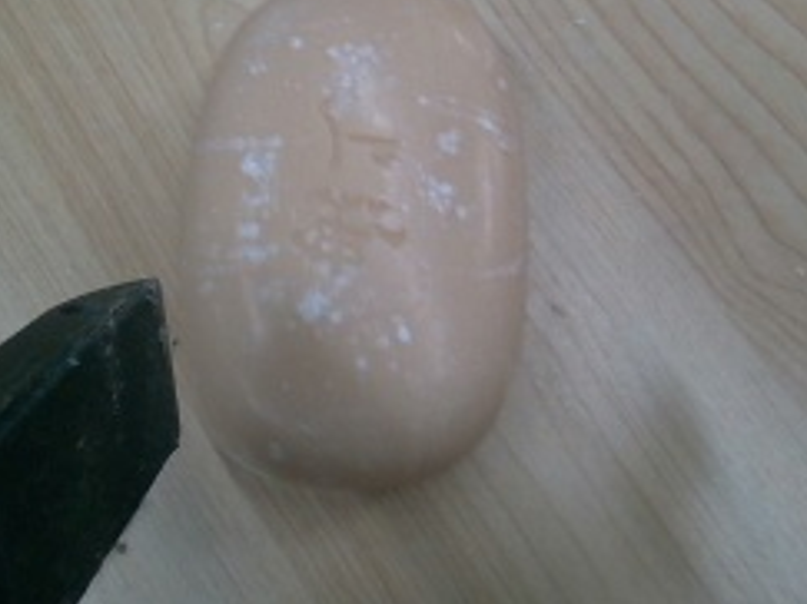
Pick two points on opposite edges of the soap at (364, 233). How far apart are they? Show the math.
Real size ≈ 5.4 cm
Edges: (188, 224), (526, 242)
Size in pixels = √((526 - 188)² + (242 - 224)²) = 338 px
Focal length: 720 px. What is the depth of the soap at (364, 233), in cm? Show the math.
Distance = focal length · real size / size in pixels = 720 · 5.4 / 338 = 11.5 cm
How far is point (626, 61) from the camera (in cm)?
15.2
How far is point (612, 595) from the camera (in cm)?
12.2
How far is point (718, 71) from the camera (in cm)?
15.2
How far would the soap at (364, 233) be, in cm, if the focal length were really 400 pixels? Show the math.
Distance = focal length · real size / size in pixels = 400 · 5.4 / 338 = 6.4 cm
